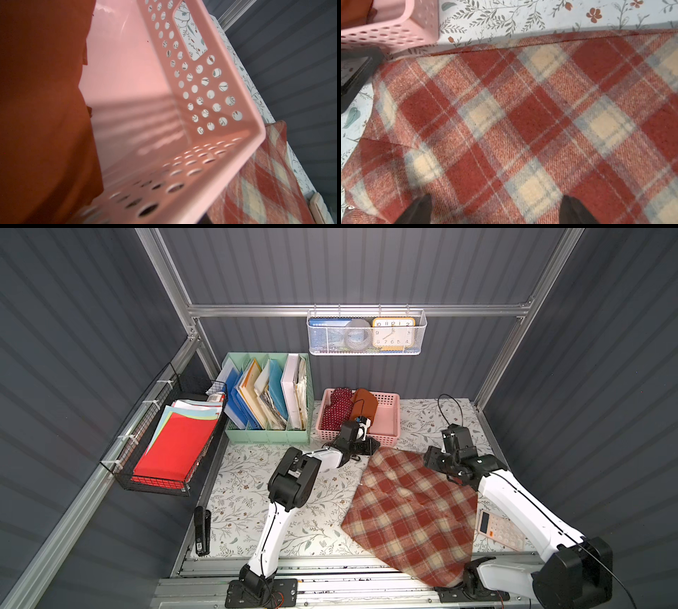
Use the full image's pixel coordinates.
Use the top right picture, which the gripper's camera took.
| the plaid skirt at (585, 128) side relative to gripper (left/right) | Right. |
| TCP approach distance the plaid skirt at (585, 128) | 0.145 m. |
